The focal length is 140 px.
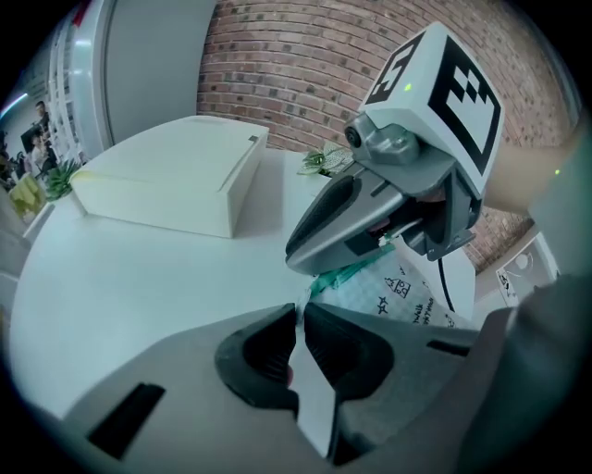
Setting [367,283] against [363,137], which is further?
[367,283]

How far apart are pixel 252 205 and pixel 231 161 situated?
0.07m

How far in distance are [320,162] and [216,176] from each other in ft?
0.49

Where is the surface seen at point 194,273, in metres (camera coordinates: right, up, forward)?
(-0.092, -0.034, 0.107)

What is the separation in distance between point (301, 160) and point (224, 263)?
0.33 m

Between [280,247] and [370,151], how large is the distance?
0.12 meters

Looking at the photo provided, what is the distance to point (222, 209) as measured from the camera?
0.359 feet

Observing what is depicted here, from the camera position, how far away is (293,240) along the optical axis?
128mm

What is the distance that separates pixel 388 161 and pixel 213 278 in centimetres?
16.0

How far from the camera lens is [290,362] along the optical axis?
0.08 m

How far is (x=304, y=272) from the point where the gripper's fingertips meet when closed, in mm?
23

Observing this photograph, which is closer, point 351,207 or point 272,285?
point 351,207

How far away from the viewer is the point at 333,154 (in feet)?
0.62

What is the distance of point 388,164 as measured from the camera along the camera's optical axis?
74 millimetres

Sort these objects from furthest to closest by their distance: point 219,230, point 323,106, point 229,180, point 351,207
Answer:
point 323,106 > point 219,230 > point 229,180 > point 351,207

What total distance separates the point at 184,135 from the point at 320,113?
25.74 inches

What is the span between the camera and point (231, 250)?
0.13 m

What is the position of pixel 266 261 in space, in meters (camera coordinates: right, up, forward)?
(-0.030, -0.025, 0.136)

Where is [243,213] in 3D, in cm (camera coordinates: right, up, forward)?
(-6.7, 2.9, 16.9)

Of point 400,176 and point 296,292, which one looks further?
point 296,292

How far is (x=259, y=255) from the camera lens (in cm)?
13.8

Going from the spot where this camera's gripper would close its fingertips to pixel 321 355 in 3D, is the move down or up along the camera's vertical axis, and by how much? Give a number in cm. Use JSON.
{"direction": "down", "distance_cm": 2.6}

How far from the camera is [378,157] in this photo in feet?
0.26

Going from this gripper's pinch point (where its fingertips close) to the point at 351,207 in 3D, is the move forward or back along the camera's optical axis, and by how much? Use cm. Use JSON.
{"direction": "back", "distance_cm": 2.5}

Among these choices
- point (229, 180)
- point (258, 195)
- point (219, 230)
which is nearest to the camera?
point (229, 180)

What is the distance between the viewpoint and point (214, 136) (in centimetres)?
16.6

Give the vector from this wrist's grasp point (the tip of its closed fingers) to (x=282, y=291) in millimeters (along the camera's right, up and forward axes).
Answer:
(-21, 3, 12)
